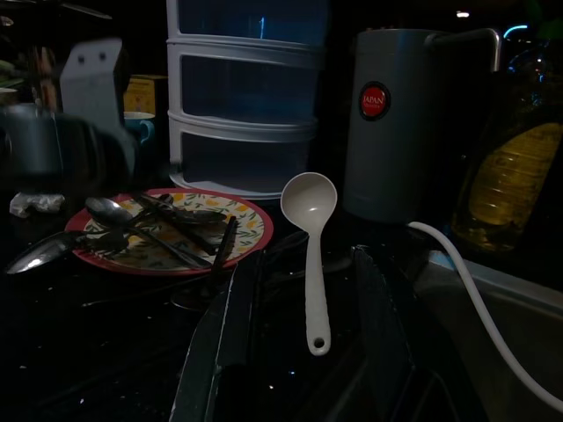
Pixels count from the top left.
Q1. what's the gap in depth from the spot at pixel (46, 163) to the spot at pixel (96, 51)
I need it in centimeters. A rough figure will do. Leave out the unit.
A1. 7

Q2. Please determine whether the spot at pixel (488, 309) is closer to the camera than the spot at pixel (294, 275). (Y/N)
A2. N

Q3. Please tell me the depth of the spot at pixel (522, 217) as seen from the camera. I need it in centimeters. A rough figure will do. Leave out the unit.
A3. 42

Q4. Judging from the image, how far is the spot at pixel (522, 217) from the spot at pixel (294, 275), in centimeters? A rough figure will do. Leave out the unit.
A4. 30

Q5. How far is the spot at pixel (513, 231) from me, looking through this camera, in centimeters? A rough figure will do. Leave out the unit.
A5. 43

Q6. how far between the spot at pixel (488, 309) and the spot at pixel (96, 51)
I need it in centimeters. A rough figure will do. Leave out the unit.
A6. 47

